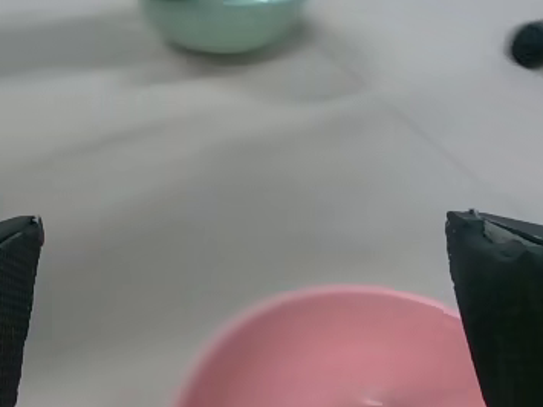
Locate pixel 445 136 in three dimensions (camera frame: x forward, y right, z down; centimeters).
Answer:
(41.3, 11.3, -4.4)

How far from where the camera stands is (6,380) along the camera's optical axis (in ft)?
0.27

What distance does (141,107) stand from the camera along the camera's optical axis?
378mm

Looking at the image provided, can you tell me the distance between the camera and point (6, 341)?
0.262 ft

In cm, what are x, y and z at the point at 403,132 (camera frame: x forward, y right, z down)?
(41.0, 8.5, -4.7)

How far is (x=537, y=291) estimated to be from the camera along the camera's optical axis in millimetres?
79

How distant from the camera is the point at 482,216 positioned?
102 mm

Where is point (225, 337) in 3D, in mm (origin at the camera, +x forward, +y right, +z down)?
(208, -16, 46)

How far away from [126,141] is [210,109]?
6.3 cm

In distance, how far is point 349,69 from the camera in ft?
1.51

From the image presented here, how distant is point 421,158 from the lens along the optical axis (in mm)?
391

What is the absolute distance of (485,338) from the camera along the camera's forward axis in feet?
0.30

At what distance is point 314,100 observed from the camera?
1.376ft
